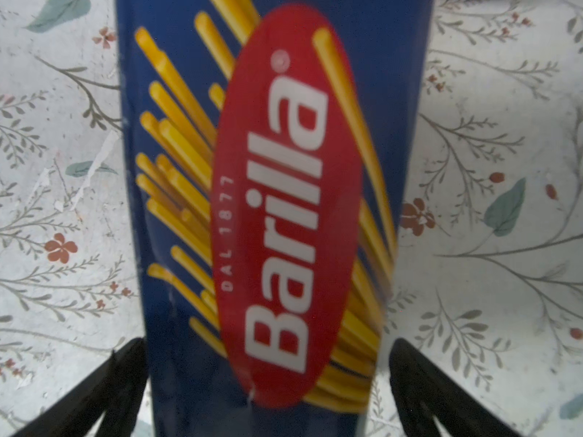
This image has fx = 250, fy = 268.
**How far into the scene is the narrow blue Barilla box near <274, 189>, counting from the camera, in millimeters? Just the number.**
53

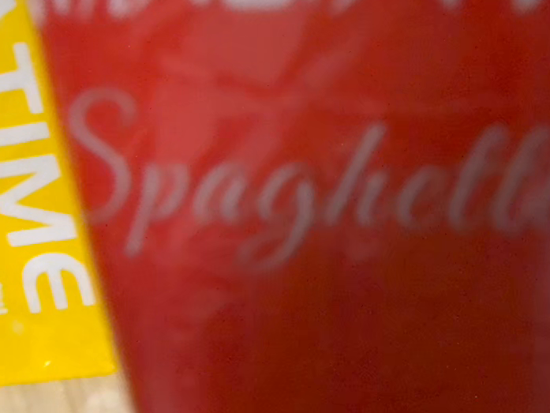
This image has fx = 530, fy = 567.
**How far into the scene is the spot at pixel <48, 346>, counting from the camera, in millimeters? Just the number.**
132

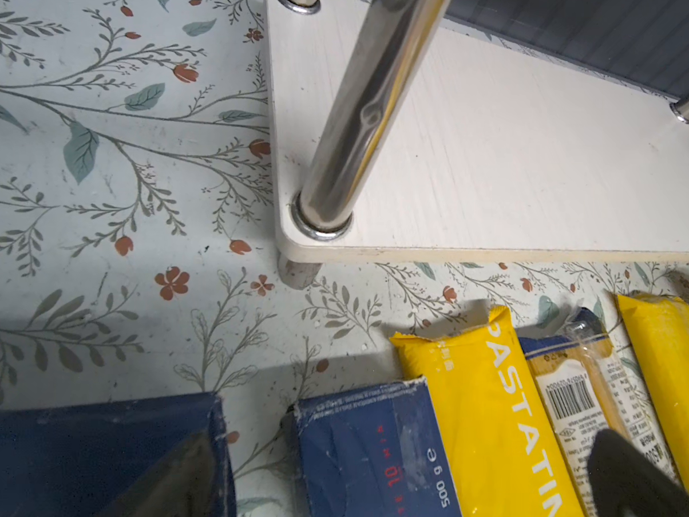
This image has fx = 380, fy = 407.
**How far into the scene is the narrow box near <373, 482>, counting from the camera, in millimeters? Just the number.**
174

